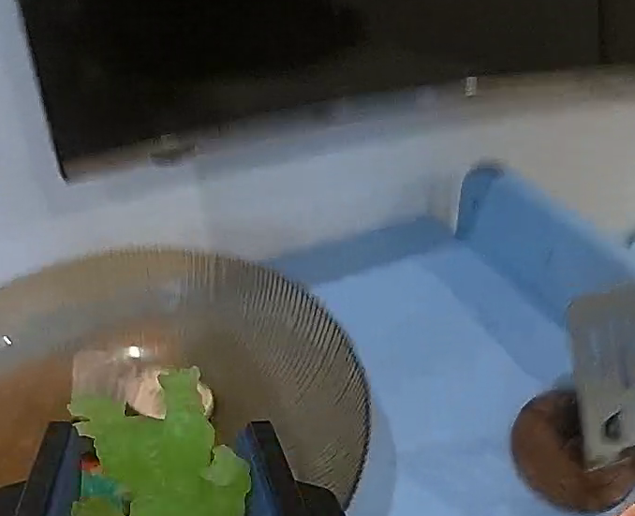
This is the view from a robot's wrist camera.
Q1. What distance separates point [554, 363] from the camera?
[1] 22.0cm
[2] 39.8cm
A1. 2

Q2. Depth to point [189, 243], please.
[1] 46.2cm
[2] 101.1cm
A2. 1

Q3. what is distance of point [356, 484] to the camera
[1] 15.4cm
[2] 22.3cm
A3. 2

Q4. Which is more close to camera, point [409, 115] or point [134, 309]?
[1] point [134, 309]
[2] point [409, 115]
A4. 1

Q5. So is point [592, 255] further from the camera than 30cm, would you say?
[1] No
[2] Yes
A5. 2

